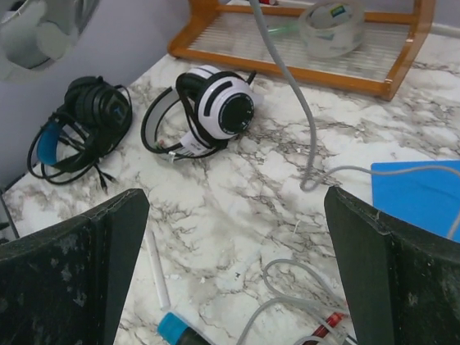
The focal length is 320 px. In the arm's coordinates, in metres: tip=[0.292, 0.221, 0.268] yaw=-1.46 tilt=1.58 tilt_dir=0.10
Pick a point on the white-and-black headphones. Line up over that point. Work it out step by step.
White-and-black headphones: at (223, 99)
Spot straight below the gripper: (312, 324)
Error right in the image ~ -0.073 m
Error up in the image ~ 0.278 m
Image right, in the arm's axes = (cos(yaw), sin(yaw)) = (cos(-1.46), sin(-1.46)) = (0.111, -0.994)
Image up, in the arm's axes = (-sin(yaw), cos(yaw)) = (0.994, 0.111)
Move = error right * image right + error up * image up = -0.073 * (0.111, -0.994) + 0.278 * (0.994, 0.111) = (0.268, 0.103) m
Target = tip + move = (0.292, 0.221) + (0.268, 0.103) = (0.560, 0.324) m
Length of the move = sqrt(0.268**2 + 0.103**2) = 0.287 m
Lined up to begin with (within 0.02 m)? 0.287 >= 0.02, so no
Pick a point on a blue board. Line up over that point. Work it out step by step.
Blue board: at (425, 199)
Spot straight below the gripper: (312, 324)
Error right in the image ~ 0.150 m
Error up in the image ~ 0.116 m
Image right, in the arm's axes = (cos(yaw), sin(yaw)) = (cos(-1.46), sin(-1.46)) = (0.111, -0.994)
Image up, in the arm's axes = (-sin(yaw), cos(yaw)) = (0.994, 0.111)
Move = error right * image right + error up * image up = 0.150 * (0.111, -0.994) + 0.116 * (0.994, 0.111) = (0.132, -0.136) m
Target = tip + move = (0.292, 0.221) + (0.132, -0.136) = (0.424, 0.085) m
Length of the move = sqrt(0.132**2 + (-0.136)**2) = 0.190 m
Lined up to begin with (within 0.02 m)? 0.190 >= 0.02, so no
